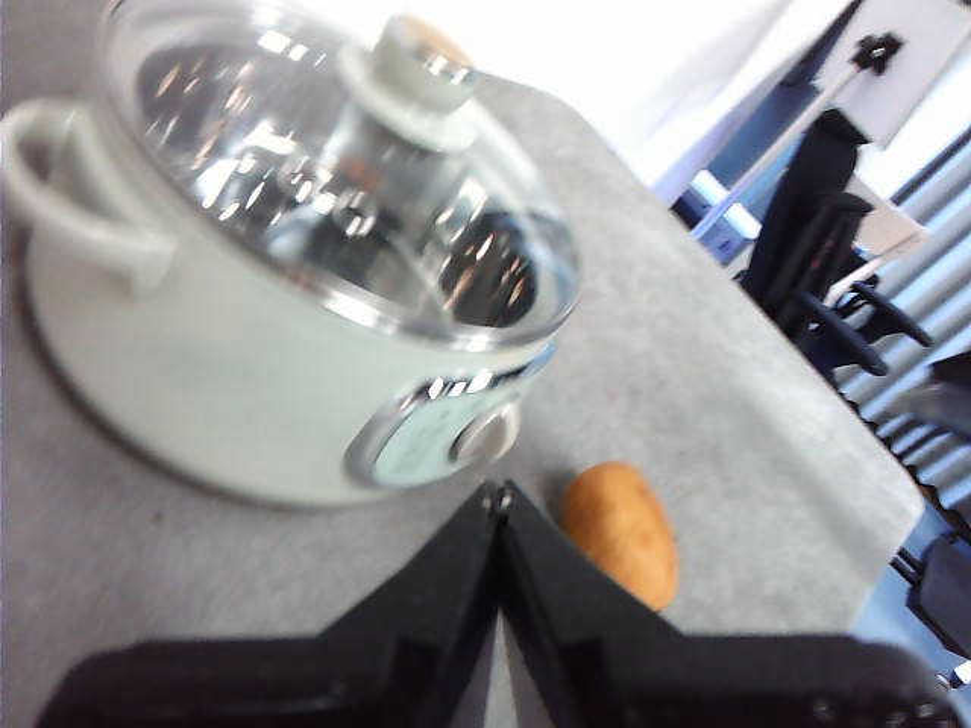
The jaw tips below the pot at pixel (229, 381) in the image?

Yes

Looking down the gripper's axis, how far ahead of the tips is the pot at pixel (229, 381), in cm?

14.4 centimeters

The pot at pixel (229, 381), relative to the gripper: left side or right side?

Left

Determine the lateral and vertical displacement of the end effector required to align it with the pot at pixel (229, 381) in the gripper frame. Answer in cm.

Left: 10.5 centimeters; down: 2.9 centimeters

